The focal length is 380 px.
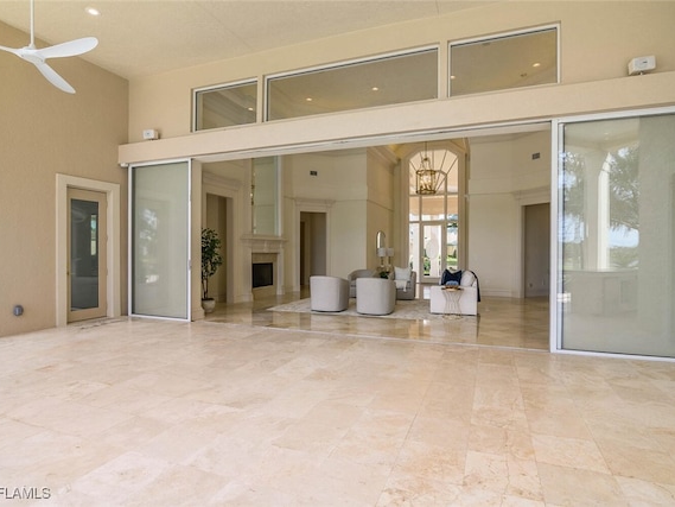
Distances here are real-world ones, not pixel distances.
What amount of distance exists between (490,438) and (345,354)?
222cm

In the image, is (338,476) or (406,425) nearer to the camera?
(338,476)

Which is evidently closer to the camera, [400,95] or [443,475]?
[443,475]

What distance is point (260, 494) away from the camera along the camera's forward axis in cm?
191

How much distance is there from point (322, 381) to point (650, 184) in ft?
13.6

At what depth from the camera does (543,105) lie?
442 cm

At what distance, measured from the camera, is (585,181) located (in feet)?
14.4

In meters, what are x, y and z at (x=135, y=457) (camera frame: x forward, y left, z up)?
(2.26, 1.18, -1.20)

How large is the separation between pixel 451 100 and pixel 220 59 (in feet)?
12.8

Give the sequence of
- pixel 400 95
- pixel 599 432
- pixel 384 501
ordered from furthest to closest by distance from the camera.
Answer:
pixel 400 95 > pixel 599 432 > pixel 384 501

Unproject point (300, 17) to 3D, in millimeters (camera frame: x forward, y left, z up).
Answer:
(5085, 487, 3146)

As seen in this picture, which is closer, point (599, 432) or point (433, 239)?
point (599, 432)

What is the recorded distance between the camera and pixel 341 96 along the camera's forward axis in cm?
559

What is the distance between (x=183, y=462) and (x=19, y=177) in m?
5.47

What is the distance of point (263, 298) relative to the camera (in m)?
10.2

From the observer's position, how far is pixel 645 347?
163 inches

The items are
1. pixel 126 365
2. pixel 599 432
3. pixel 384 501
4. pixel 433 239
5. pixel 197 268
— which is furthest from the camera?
pixel 433 239

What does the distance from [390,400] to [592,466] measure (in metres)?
1.39

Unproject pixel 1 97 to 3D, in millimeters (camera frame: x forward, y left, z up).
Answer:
(5333, 4588, 2127)

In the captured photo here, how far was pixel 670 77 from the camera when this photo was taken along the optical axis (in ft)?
12.9

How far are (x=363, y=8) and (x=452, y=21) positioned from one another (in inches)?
46.0

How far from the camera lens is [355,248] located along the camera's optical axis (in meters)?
12.4

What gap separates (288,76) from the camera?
19.4 feet
